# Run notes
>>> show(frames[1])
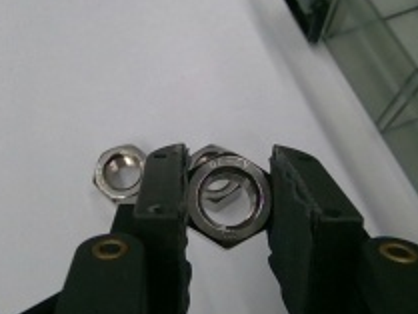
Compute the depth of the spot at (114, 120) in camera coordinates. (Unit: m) About 0.18m
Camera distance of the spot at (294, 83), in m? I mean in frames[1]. About 0.18m
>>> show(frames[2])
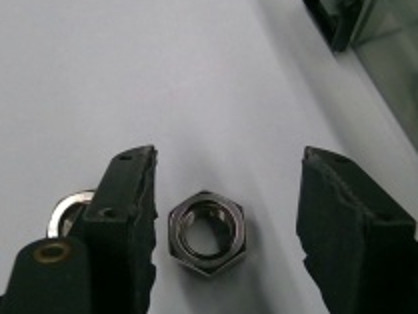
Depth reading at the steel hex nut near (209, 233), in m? About 0.12m
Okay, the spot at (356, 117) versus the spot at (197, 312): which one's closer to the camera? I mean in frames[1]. The spot at (197, 312)
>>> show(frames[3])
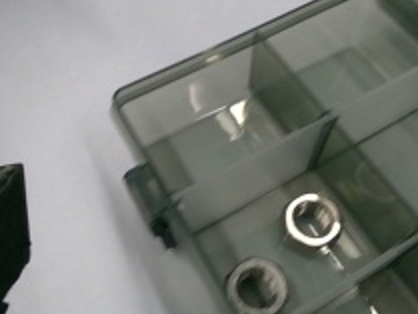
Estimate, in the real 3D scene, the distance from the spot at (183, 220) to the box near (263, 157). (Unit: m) About 0.04m
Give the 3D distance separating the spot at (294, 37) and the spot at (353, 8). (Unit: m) About 0.03m
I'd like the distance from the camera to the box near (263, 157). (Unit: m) About 0.15m
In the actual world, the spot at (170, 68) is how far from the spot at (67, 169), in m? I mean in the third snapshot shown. About 0.07m
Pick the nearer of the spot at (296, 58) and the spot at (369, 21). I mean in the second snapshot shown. The spot at (369, 21)
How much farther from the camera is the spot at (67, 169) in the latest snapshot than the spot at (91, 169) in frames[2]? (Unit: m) 0.06m
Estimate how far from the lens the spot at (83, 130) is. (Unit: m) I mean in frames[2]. About 0.14m
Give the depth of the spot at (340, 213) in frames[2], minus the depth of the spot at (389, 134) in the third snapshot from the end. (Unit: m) -0.09m
